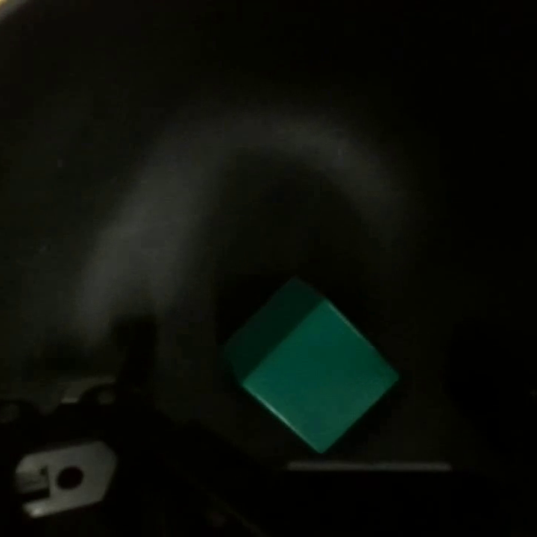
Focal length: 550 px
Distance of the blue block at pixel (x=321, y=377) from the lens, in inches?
5.5 in

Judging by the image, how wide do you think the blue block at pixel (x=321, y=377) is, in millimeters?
38 mm

